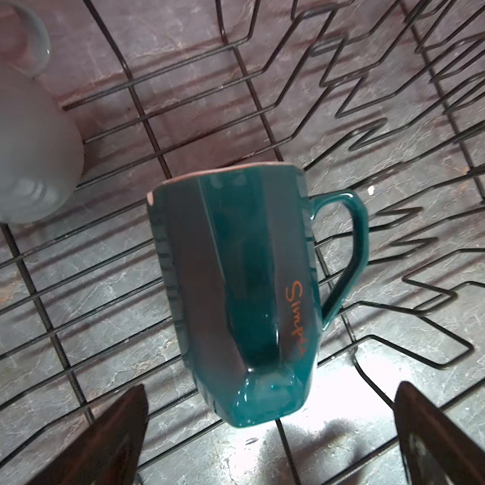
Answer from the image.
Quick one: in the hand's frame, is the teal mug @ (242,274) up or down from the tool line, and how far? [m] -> You'd move 0.023 m up.
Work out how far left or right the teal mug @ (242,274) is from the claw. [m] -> My estimate is 0.011 m left.
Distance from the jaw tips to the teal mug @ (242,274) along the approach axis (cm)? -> That'd be 3.8 cm.
